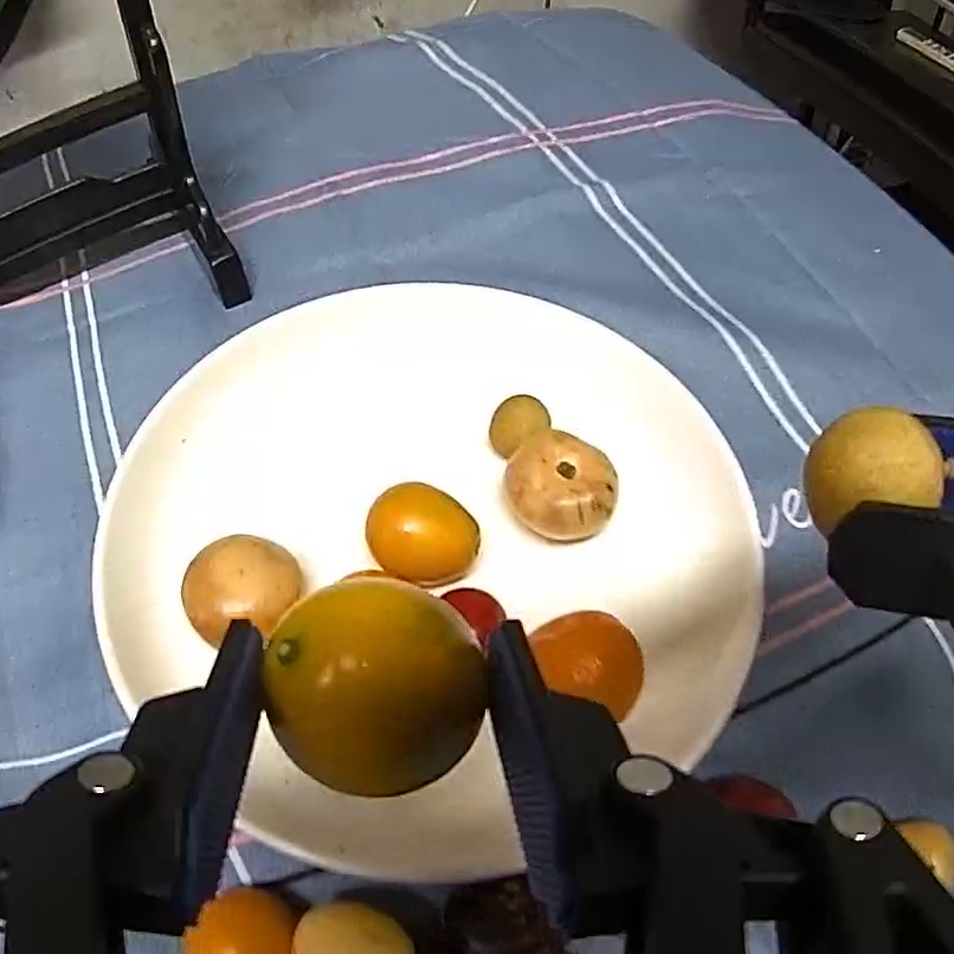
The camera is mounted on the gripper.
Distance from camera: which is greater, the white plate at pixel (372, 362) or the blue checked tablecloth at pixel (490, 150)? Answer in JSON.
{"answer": "blue checked tablecloth"}
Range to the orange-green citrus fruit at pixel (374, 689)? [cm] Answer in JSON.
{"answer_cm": 10.3}
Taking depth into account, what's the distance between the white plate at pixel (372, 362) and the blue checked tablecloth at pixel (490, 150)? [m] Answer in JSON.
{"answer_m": 0.192}
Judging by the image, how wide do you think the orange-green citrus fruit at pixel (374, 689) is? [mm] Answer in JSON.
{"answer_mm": 36}
